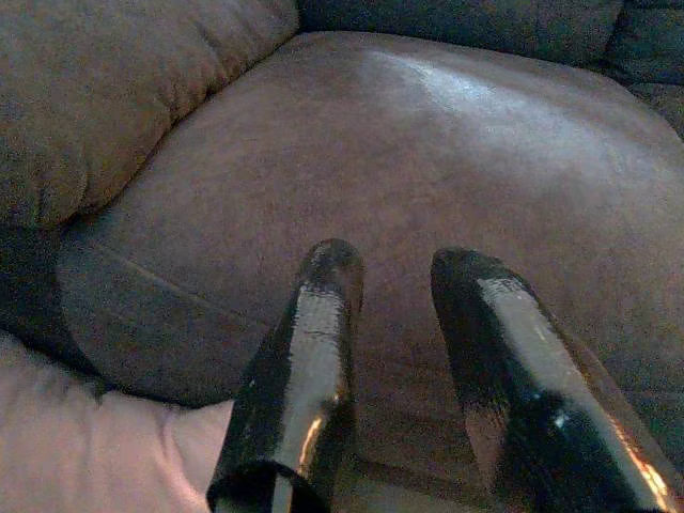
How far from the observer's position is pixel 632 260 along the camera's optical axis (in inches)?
10.43

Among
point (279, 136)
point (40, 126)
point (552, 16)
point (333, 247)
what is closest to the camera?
point (333, 247)

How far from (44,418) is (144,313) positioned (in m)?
0.165

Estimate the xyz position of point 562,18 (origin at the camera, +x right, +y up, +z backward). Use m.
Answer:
(0.309, 0.324, -0.599)

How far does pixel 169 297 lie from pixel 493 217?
0.218m

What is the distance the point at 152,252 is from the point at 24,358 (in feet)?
0.689

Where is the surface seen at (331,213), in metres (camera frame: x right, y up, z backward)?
(-0.006, 0.024, -0.274)

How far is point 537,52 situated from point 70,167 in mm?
615

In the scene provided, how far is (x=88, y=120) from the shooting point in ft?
0.869

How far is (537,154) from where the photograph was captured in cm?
31.1

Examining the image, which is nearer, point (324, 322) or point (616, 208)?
point (324, 322)

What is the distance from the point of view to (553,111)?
1.223 feet

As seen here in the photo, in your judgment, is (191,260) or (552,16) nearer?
(191,260)

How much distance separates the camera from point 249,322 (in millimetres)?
282

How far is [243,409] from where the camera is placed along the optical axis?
58 millimetres

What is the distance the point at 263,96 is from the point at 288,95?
0.021 meters

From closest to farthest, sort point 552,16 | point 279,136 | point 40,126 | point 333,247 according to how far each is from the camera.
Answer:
point 333,247 → point 40,126 → point 279,136 → point 552,16

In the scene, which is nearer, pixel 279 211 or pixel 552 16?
pixel 279 211

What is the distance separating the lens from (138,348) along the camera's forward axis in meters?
0.307

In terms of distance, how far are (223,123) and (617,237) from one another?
285 millimetres

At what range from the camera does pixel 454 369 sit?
80 mm

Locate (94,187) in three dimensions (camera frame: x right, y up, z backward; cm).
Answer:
(-15.3, 4.0, -26.8)

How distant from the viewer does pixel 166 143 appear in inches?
12.69
